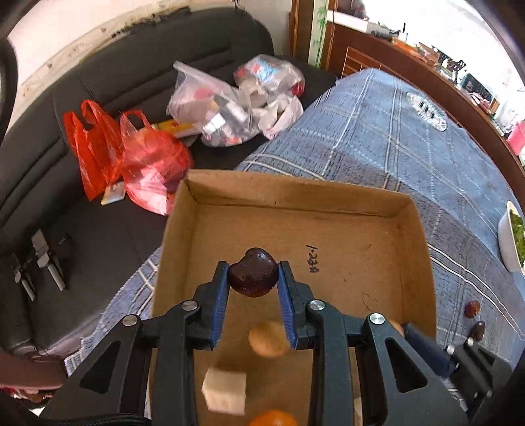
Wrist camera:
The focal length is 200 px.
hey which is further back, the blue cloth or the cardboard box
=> blue cloth
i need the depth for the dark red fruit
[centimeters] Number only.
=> 10.7
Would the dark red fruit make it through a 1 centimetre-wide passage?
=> No.
